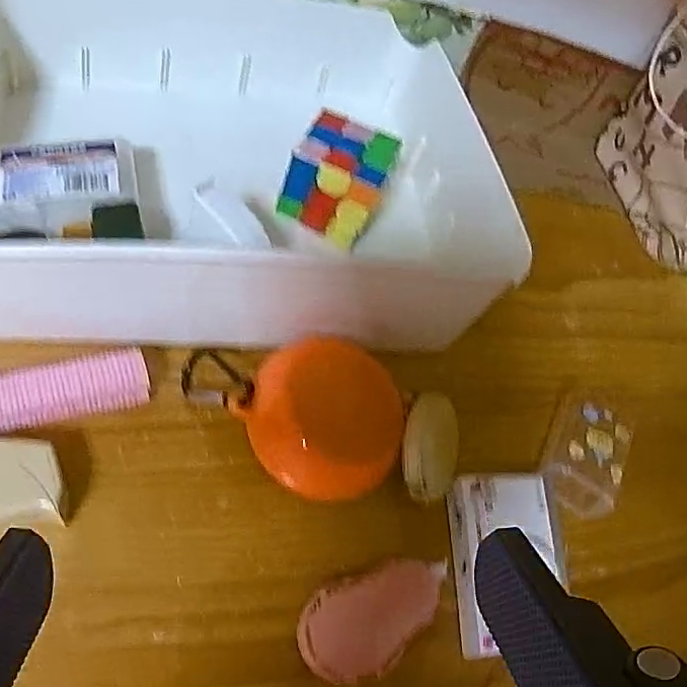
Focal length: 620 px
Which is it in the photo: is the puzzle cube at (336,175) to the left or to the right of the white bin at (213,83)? Right.
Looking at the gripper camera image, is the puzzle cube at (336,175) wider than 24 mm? Yep.
